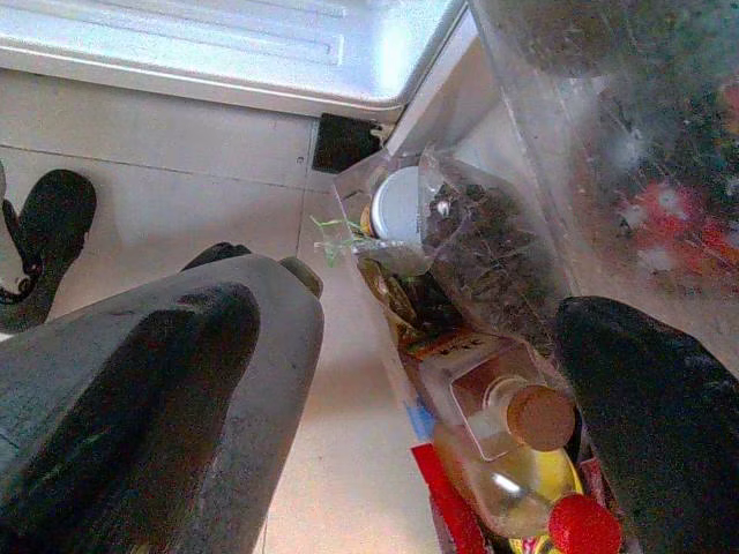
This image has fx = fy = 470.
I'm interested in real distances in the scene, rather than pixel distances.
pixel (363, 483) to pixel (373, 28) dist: 0.536 m.
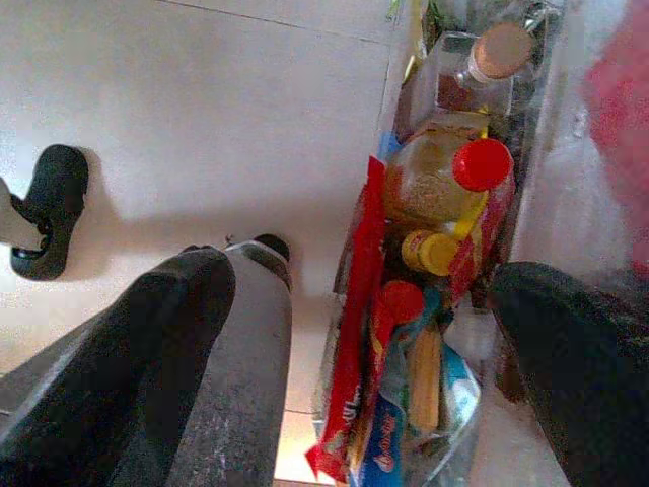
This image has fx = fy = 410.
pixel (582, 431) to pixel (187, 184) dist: 0.613 m.
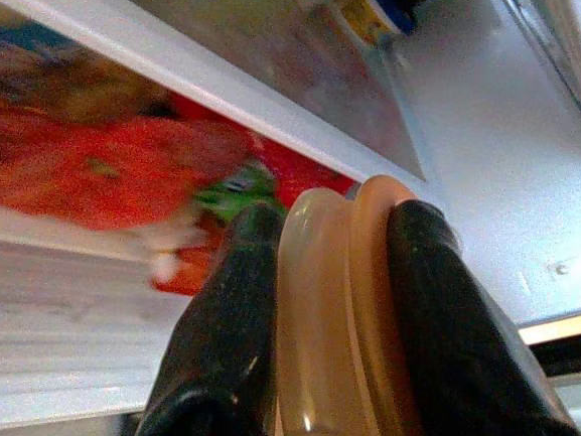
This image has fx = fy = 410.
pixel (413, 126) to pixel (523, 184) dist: 0.128 m.
